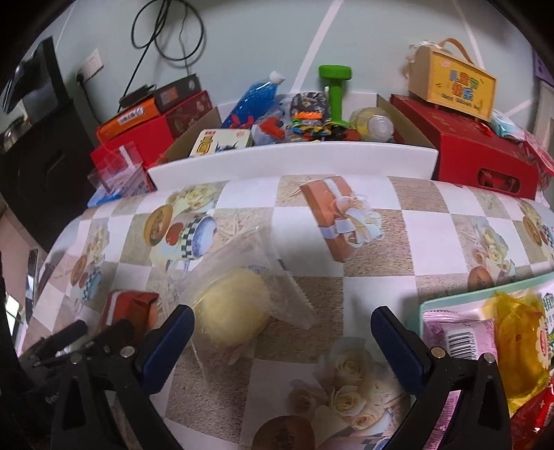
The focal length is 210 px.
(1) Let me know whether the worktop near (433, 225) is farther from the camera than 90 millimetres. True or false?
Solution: true
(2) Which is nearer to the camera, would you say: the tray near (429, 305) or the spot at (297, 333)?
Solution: The tray near (429, 305) is nearer the lens.
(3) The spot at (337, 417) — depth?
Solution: Roughly 9.9 centimetres.
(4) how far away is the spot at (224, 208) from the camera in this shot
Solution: I'd say 20.8 centimetres.
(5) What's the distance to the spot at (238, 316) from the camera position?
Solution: The camera is 12.2 centimetres from the spot at (238, 316).
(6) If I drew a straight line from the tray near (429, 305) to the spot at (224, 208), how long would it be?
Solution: About 19.7 centimetres.
